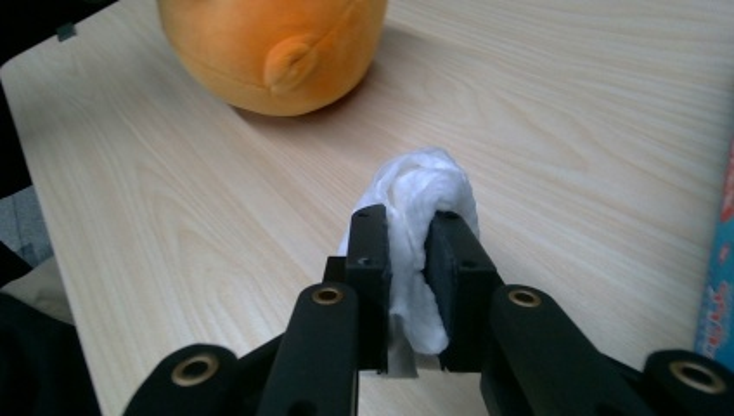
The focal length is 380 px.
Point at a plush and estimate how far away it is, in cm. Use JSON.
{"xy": [279, 54], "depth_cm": 19.7}
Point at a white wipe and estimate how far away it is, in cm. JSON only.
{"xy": [419, 186], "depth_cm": 9.3}
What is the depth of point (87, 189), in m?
0.263
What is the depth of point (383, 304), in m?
0.073
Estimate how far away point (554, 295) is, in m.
0.150
